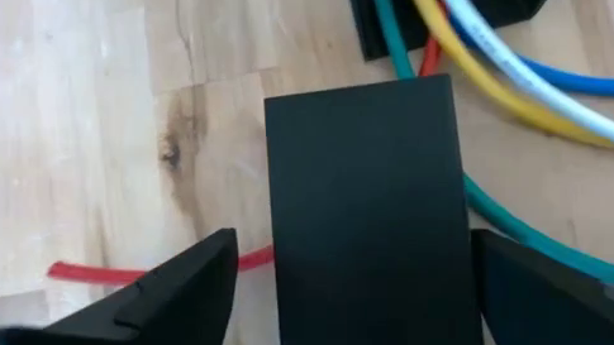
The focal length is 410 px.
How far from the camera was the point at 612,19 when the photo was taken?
0.11 m

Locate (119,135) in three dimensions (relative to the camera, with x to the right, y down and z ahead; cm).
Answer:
(-5.9, -1.2, 13.3)

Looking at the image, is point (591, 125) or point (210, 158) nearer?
point (591, 125)

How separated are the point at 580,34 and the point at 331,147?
78mm

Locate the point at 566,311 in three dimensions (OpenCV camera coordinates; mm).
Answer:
(46, 25, 69)

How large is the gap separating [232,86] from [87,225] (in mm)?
62

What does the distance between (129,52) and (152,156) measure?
0.04m

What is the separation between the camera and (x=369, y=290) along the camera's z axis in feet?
0.31

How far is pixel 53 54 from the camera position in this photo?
14.4 cm

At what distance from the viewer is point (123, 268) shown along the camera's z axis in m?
0.12

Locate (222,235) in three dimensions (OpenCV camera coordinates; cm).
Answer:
(-2.0, 1.5, 9.8)

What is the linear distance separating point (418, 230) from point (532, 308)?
0.03 meters

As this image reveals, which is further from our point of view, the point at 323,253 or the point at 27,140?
the point at 27,140

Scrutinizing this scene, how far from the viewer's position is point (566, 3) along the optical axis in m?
0.11

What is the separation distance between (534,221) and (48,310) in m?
0.14

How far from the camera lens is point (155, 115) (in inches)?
5.17

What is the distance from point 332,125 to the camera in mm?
102

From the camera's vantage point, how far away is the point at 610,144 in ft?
0.34

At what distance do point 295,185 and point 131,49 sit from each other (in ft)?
0.26

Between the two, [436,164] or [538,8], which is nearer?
[436,164]

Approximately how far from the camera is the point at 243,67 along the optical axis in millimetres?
128

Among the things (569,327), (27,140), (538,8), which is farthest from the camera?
(27,140)

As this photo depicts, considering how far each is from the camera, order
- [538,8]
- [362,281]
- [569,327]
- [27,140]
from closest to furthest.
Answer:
[569,327] → [362,281] → [538,8] → [27,140]
